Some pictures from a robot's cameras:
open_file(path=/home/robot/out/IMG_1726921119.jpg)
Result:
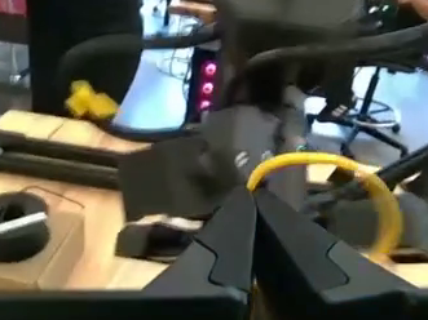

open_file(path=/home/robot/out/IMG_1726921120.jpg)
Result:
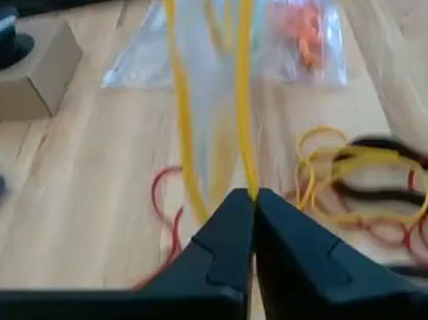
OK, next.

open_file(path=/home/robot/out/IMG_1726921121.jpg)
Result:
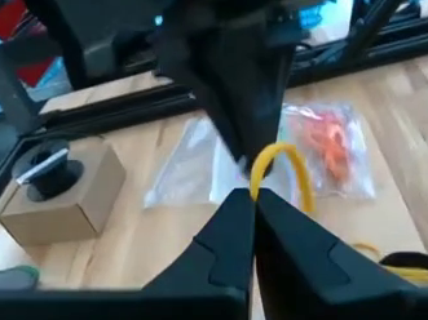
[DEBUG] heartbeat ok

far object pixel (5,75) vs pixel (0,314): Pixel (5,75).
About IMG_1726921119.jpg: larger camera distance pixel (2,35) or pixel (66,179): Pixel (2,35).
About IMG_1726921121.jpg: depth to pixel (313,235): 0.077 m.
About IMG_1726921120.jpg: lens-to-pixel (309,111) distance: 0.353 m.
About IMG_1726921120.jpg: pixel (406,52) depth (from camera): 0.376 m.
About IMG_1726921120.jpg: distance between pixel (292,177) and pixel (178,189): 0.088 m.
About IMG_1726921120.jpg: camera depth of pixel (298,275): 0.068 m.
